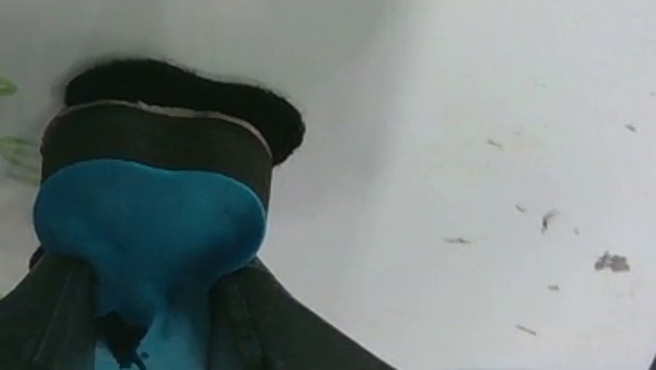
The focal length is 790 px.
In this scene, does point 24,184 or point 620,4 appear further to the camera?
point 24,184

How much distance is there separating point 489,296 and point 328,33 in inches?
2.93

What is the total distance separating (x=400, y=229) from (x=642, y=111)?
4.6 centimetres

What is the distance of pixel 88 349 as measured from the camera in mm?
115

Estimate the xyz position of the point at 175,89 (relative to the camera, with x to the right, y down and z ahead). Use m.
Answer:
(-0.025, -0.016, 0.126)

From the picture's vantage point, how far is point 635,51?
11.4 cm

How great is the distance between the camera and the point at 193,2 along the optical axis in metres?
0.11

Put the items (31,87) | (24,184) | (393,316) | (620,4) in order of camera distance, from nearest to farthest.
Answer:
(620,4), (31,87), (24,184), (393,316)

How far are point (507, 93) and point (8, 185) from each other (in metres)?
0.10

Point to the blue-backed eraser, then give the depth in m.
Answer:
(148, 211), 0.113 m

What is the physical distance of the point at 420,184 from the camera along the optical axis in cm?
13.9

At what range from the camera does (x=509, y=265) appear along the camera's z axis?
0.15 meters

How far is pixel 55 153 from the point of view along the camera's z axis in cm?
11.3

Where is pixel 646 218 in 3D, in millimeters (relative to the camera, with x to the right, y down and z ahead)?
(50, 5, 141)

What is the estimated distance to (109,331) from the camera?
4.85 inches

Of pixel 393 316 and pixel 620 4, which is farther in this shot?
pixel 393 316

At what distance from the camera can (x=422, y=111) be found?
0.408 feet
